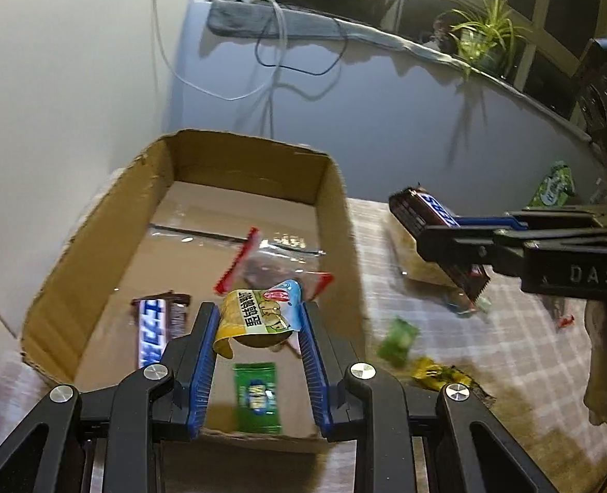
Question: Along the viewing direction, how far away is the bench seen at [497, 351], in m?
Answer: 0.254 m

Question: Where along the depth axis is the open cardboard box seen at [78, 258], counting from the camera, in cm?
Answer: 15.9 cm

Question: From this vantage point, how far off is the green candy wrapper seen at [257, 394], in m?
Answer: 0.172 m

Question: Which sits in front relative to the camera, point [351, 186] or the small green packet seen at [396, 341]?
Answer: the small green packet seen at [396, 341]

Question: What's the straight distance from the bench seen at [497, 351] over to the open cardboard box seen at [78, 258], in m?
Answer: 0.352 m

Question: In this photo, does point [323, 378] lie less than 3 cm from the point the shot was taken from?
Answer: no

